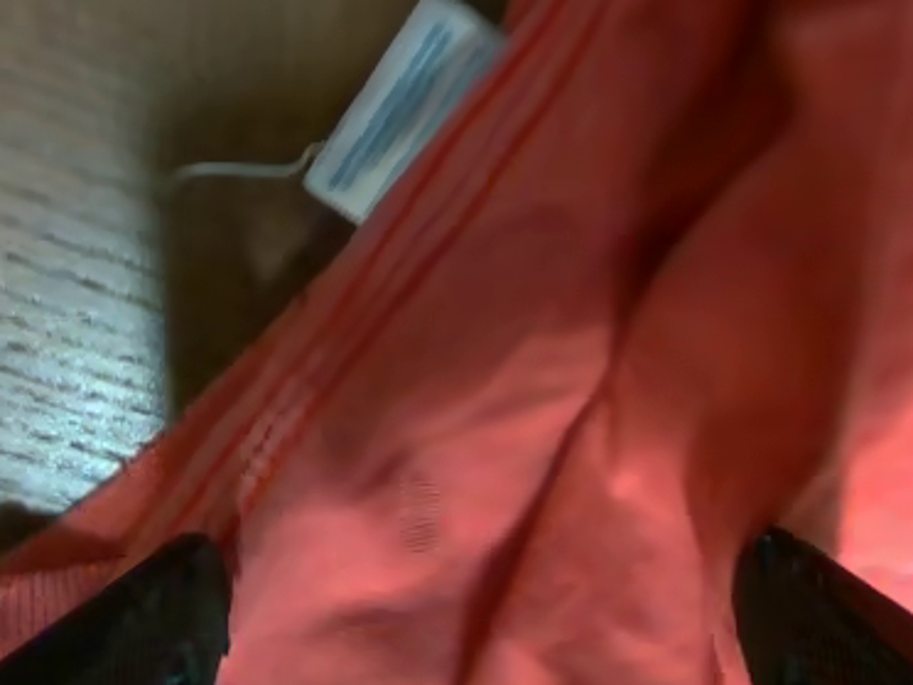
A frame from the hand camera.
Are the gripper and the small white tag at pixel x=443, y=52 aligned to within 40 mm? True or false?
False.

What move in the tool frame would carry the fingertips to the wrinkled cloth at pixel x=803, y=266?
0.045 m to the right, then 0.026 m up, then 0.031 m forward.

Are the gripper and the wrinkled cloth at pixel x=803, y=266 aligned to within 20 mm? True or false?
False.

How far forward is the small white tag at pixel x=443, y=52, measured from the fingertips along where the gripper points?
0.044 m.

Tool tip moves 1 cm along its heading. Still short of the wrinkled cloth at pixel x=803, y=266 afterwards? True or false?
True.

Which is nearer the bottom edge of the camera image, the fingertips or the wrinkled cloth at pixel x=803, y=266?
The fingertips.

